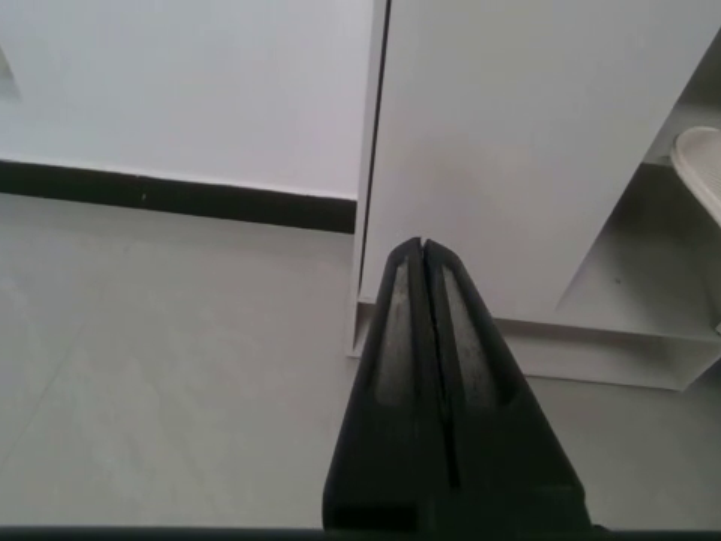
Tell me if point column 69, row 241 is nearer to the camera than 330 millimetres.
no
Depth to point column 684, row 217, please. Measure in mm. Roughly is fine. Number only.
590
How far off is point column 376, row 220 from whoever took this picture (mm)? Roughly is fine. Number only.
440
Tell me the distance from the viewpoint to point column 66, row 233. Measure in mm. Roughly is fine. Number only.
692
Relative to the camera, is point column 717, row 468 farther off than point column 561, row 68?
yes
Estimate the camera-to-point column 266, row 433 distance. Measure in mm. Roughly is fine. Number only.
538
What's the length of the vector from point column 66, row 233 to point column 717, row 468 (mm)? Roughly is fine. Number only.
892
